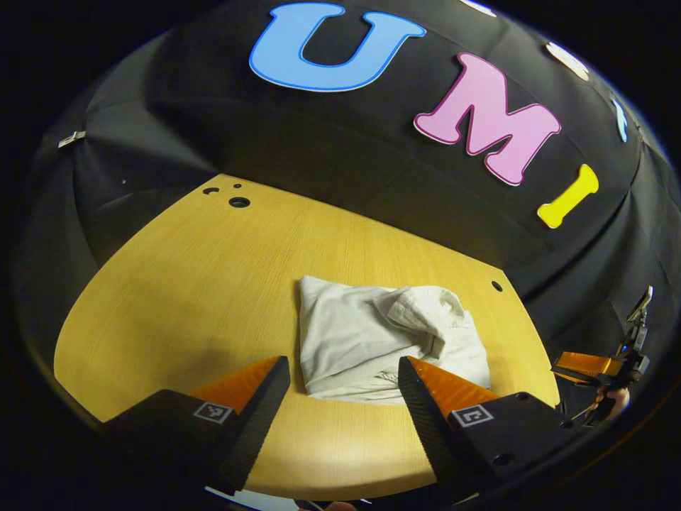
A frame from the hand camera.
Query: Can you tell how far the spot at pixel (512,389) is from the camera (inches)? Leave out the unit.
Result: 12.4
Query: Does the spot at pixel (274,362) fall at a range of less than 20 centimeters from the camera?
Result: yep
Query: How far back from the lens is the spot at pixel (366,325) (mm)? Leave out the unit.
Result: 327
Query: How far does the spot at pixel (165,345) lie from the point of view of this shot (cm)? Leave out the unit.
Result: 21.6
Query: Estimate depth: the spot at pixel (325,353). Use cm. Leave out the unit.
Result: 27.8
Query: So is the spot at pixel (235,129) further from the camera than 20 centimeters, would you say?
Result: yep
